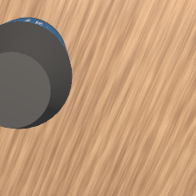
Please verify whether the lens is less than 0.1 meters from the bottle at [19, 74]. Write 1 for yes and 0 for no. 0
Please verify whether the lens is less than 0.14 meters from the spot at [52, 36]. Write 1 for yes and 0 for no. 0
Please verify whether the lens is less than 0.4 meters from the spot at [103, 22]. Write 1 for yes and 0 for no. 1
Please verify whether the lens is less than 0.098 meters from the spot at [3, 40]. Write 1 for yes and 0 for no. 0
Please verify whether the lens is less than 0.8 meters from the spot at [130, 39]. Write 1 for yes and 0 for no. 1
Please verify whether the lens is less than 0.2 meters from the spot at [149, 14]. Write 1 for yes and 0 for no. 0
